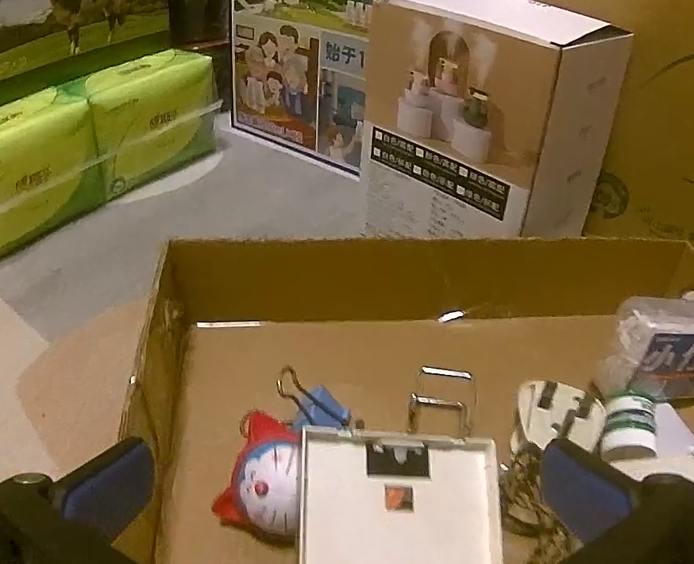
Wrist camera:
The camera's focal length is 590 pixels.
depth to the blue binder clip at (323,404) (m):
0.29
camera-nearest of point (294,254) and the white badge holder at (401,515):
white badge holder at (401,515)
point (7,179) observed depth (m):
0.37
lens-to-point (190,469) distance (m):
0.27
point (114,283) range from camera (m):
0.38
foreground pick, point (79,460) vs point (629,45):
point (79,460)
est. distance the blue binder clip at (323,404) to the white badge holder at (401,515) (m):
0.08
